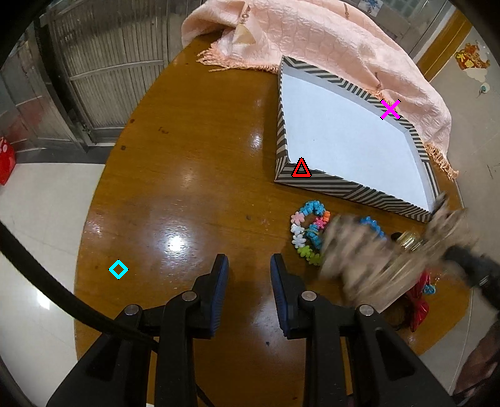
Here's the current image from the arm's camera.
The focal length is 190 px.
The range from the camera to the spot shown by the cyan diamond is 13 centimeters.
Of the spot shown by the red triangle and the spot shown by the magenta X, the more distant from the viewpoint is the spot shown by the magenta X.
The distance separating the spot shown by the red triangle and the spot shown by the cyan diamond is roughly 18 centimeters.
